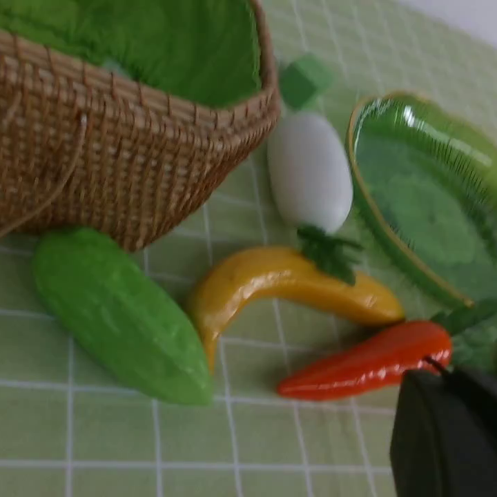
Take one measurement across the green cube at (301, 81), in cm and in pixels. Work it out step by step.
Actual size ~ 3.8 cm
Opposite edges: (287, 66), (316, 97)
Apparent size = sqrt((316 - 287)**2 + (97 - 66)**2) = 42 px
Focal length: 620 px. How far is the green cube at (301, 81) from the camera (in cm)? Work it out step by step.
Distance from the camera = focal length * actual size / apparent size = 620 * 3.8 / 42 = 56.1 cm
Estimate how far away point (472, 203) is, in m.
0.602
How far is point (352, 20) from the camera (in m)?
0.724
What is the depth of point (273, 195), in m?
0.477
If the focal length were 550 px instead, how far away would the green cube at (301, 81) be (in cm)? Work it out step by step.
Distance from the camera = focal length * actual size / apparent size = 550 * 3.8 / 42 = 49.8 cm
